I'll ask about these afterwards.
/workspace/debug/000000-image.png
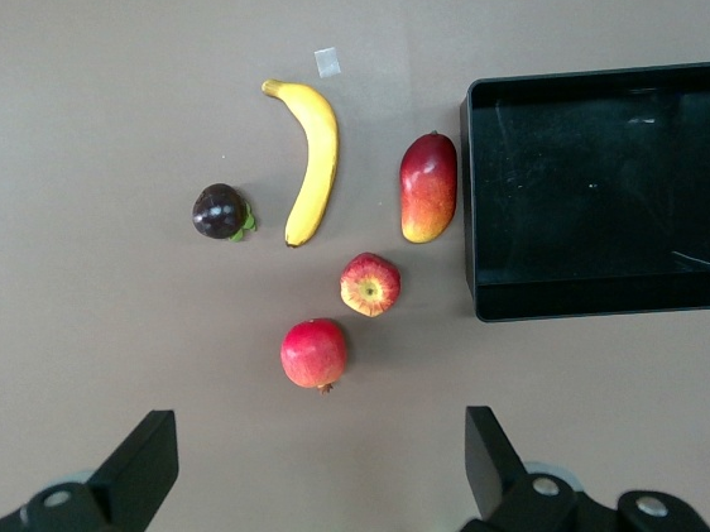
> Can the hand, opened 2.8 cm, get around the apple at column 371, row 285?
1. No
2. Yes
1. No
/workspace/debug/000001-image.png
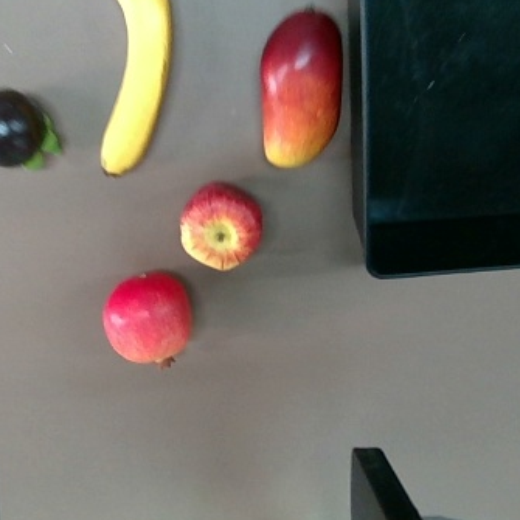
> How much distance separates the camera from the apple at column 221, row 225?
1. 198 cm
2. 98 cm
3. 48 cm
3. 48 cm
